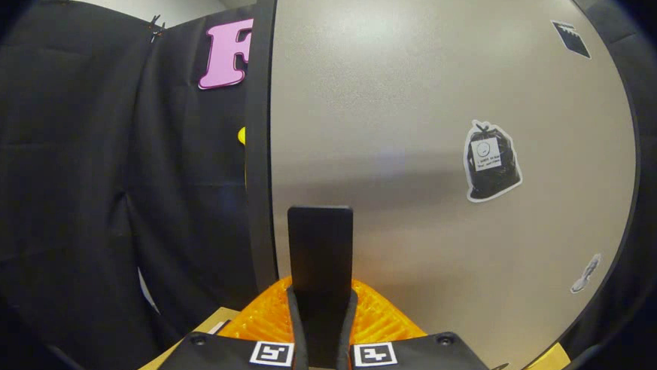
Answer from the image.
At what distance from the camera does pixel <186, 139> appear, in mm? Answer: 665mm from the camera.
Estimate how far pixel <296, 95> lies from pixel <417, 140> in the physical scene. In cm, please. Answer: Best guess: 8.3cm.
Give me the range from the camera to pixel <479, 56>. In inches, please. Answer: Roughly 5.0in.
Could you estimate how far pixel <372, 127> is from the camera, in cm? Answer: I'd say 14.1cm.
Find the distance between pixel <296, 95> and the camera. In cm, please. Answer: It's about 14.6cm away.
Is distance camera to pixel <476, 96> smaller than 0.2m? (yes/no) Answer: Yes.
